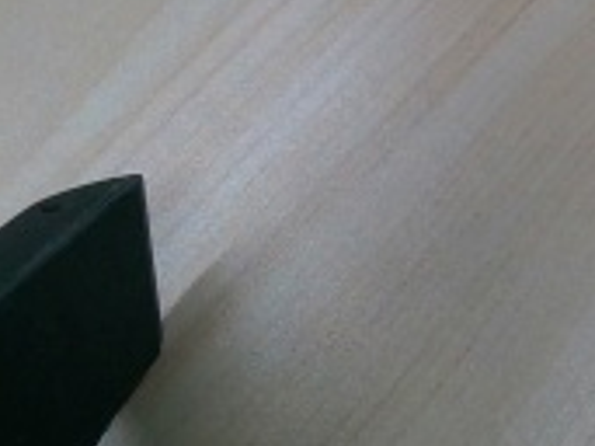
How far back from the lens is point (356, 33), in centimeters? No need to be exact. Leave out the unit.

12

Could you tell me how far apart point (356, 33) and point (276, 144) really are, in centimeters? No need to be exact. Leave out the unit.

2

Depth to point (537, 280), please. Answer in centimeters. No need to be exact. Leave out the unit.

10

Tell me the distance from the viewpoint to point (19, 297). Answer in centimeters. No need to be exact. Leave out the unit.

7

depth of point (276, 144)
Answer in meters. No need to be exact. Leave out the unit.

0.11

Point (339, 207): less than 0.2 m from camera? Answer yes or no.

Yes

